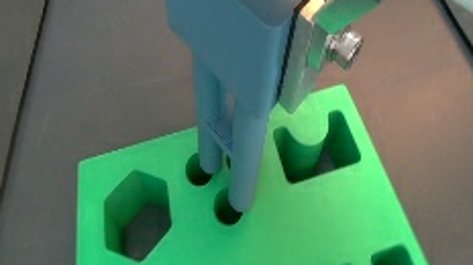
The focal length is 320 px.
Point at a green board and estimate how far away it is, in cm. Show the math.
Position in the image: (327, 235)
Opposite edges: (78, 221), (406, 221)
Span in the image = 406 - 78 = 328 px
Real span ≈ 23.5 cm
Distance = focal length · real span / span in the image = 320 · 23.5 / 328 = 22.9 cm
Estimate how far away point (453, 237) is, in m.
0.265
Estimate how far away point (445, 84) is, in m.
0.335
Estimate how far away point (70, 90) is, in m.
0.351
